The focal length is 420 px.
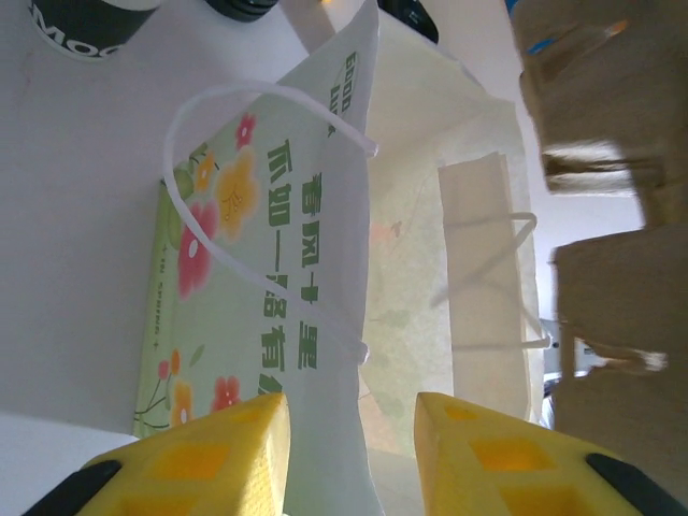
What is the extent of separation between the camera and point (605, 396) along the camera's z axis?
113 mm

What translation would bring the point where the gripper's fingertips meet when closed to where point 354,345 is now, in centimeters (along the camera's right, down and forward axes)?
(0.2, -0.5, 4.8)

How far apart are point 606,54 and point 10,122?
35.7 centimetres

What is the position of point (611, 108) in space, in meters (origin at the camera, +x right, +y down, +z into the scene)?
(0.081, -0.045, 0.127)

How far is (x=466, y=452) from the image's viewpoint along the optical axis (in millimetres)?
66

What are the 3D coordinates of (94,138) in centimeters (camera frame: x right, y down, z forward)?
(-19.7, -9.4, 32.9)

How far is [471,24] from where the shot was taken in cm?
66.9

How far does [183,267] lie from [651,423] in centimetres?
26.5

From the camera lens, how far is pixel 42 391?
0.285m

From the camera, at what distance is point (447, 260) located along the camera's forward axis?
0.896ft

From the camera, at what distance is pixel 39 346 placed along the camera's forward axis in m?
0.287

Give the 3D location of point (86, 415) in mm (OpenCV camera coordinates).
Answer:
(-185, 113, 300)

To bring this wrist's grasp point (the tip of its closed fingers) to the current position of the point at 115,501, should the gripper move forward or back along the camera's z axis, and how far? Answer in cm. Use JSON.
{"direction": "back", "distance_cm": 3.8}

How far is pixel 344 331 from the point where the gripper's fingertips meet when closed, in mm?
53

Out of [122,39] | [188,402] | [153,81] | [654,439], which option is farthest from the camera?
[153,81]

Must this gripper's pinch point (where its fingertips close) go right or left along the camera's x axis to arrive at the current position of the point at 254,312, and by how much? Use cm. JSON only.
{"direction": "left", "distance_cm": 4.5}

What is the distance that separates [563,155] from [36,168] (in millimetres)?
336

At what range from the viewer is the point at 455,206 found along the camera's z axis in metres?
0.269

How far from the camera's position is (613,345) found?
11.4cm

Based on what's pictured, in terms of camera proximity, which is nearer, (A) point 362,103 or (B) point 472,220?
(A) point 362,103

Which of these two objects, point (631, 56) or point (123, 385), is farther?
point (123, 385)

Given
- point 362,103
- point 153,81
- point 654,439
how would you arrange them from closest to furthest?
point 654,439 → point 362,103 → point 153,81

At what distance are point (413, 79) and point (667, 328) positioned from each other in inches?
6.13

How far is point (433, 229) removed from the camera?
278mm

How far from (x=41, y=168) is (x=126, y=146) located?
0.064 metres

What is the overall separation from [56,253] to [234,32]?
28.2 centimetres
